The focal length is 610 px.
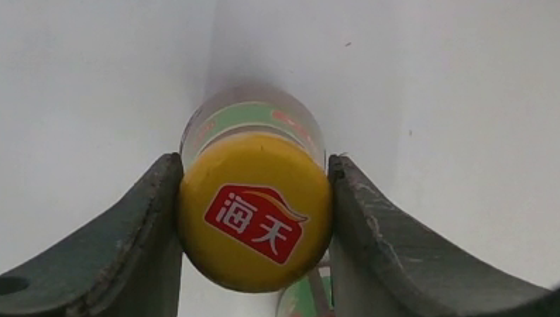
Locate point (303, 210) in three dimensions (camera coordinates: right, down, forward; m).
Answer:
(0.005, 0.010, 0.123)

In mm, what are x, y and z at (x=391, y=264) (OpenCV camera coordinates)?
(15, 14, 85)

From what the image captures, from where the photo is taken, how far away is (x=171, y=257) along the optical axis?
11.9 cm

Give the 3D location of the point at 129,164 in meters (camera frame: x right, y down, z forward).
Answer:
(-0.079, 0.003, 0.316)

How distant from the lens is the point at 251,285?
125 millimetres

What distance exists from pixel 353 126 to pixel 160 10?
11.8 centimetres

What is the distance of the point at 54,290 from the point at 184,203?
0.053 m

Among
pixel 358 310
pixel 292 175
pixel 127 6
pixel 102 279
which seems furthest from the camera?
pixel 127 6

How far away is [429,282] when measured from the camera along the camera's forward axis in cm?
7.6

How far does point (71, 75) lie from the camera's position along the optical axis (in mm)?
312

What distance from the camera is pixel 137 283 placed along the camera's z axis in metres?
0.084

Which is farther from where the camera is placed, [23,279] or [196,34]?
[196,34]

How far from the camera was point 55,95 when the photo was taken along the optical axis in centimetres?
31.3

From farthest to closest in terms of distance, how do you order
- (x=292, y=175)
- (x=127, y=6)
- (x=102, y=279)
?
(x=127, y=6) > (x=292, y=175) > (x=102, y=279)

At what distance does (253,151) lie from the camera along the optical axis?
12.2cm

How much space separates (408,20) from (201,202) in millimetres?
223

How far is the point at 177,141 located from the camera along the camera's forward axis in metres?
0.316

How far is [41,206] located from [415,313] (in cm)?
28.9

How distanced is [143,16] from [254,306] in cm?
16.2

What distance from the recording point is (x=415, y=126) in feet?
1.043

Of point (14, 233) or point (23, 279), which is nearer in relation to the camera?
point (23, 279)

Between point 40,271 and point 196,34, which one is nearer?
point 40,271

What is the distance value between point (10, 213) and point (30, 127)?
1.82 inches
